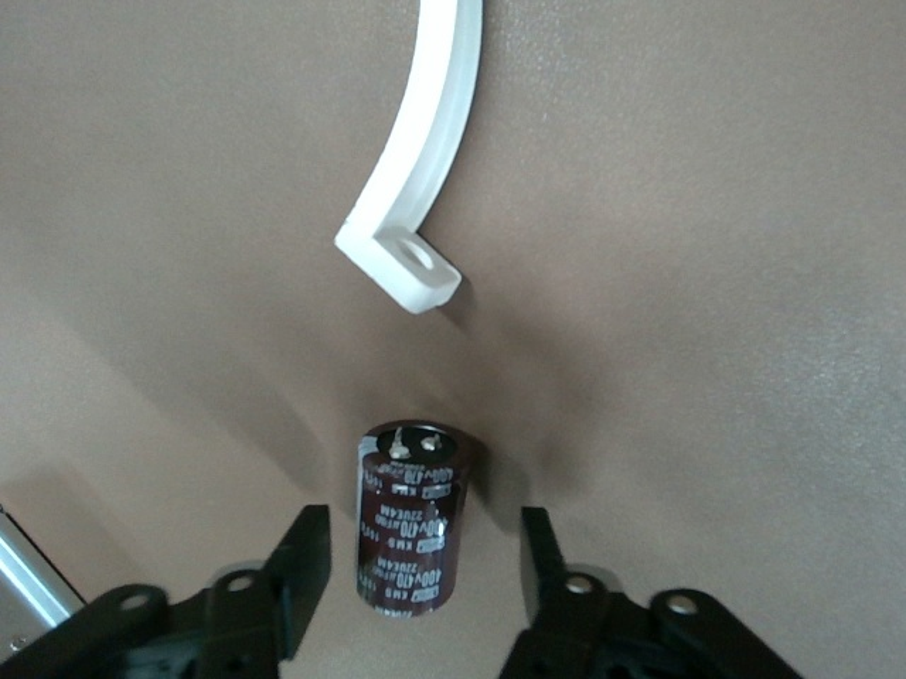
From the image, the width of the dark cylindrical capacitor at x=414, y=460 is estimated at 0.028 meters.
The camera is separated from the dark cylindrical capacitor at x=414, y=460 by 0.143 meters.
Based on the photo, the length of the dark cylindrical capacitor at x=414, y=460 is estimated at 0.054 meters.
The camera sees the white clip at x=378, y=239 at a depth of 0.122 meters.
